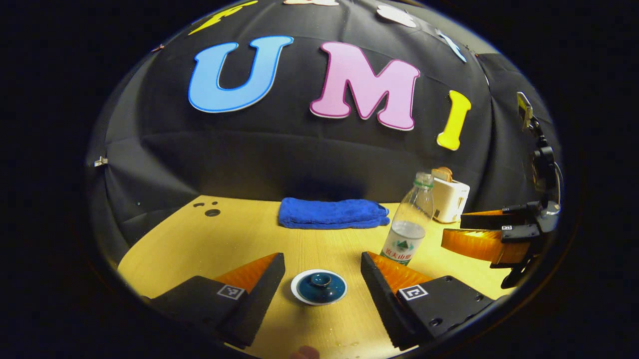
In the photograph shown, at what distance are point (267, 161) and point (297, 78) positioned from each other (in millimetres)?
301

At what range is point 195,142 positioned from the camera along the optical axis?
1.279 ft

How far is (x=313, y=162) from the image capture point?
1.624ft

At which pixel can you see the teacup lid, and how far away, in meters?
(319, 286), 0.182 meters

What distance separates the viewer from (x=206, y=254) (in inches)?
9.87

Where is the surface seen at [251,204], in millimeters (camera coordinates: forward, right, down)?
(548, -264, 91)

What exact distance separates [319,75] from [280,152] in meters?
0.286

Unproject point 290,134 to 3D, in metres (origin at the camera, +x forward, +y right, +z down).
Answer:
(0.436, -0.094, -0.157)

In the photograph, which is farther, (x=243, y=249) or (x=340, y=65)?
(x=340, y=65)

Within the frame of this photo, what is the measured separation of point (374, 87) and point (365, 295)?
22.76 inches

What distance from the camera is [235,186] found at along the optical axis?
1.713 feet

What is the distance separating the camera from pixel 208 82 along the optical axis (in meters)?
0.278

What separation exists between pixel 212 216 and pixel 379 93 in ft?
2.213

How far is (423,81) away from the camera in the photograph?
37.4 centimetres

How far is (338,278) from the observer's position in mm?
205

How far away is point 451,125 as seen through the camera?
453 mm

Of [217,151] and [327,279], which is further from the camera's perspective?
[217,151]

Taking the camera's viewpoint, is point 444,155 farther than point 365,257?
Yes
